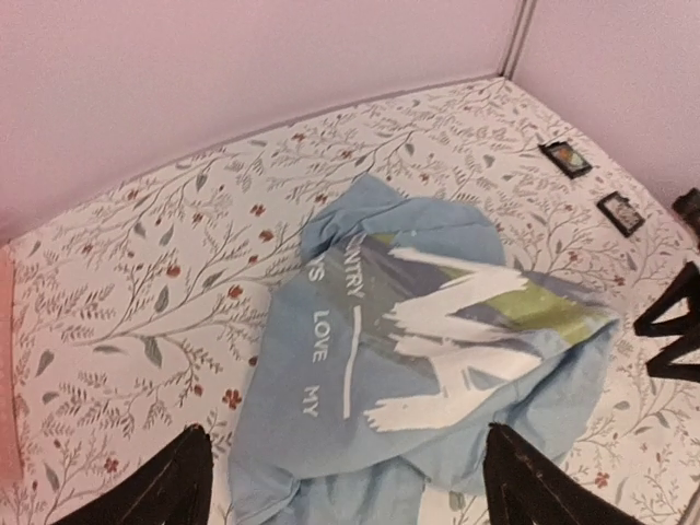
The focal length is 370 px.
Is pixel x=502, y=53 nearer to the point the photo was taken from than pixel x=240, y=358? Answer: Nope
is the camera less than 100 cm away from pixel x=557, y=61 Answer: Yep
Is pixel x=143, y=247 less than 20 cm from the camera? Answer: Nope
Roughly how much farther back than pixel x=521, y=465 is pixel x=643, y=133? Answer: 45.0 cm
